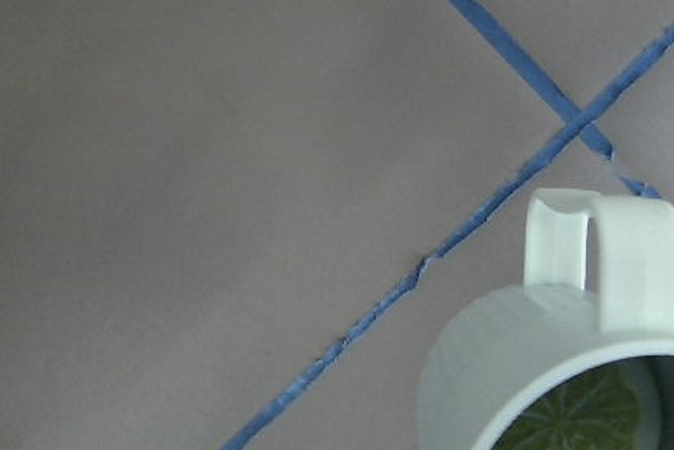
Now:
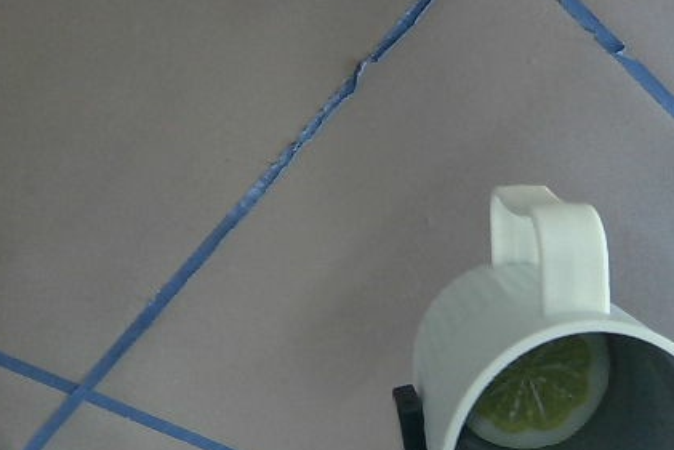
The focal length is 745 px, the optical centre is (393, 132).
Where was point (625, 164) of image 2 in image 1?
hidden
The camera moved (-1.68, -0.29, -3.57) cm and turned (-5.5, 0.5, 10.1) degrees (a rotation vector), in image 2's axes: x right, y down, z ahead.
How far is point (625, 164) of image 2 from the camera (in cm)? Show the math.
In image 1: hidden, so can't triangulate
Depth by eye ≈ 46.0 cm
